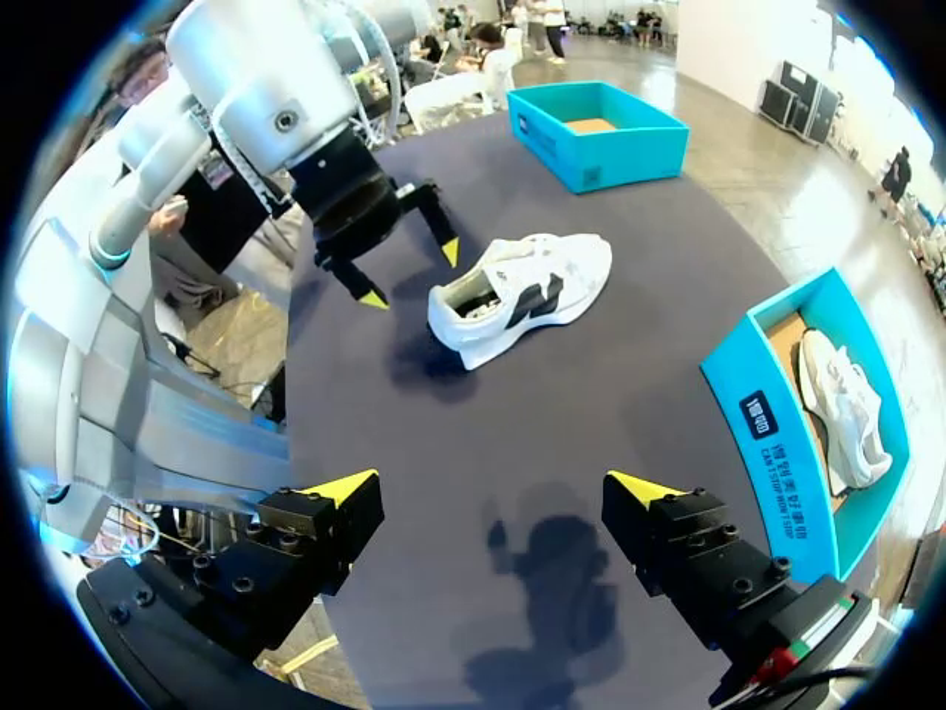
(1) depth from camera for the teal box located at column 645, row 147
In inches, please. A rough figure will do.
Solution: 18 inches
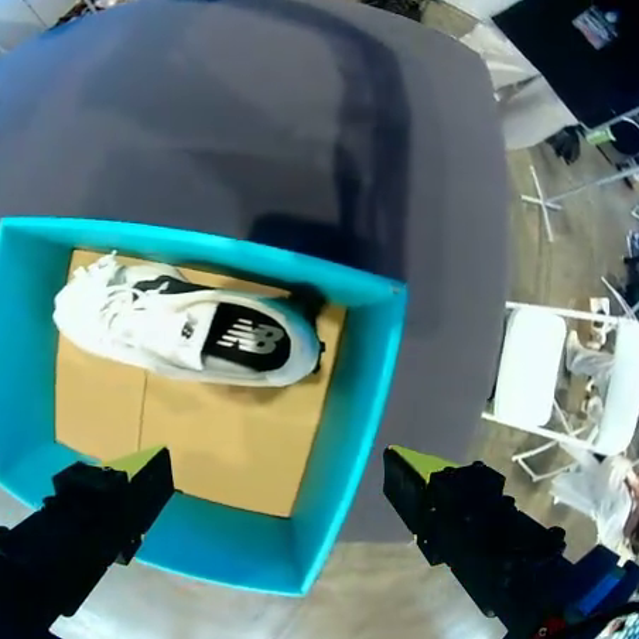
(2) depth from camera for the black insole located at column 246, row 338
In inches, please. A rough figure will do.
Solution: 11 inches
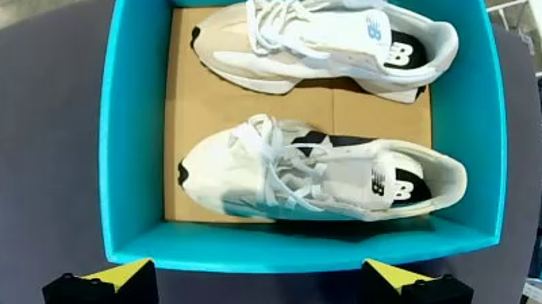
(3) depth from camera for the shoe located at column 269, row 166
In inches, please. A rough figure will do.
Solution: 10 inches
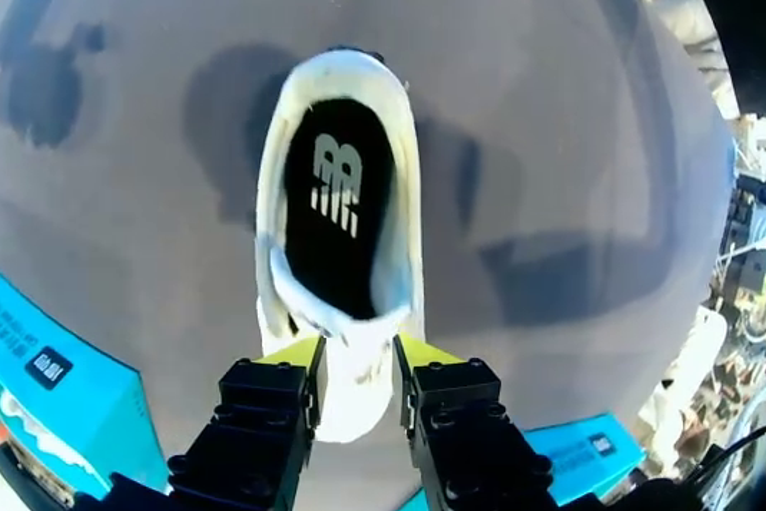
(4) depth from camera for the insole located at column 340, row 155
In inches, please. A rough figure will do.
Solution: 7 inches
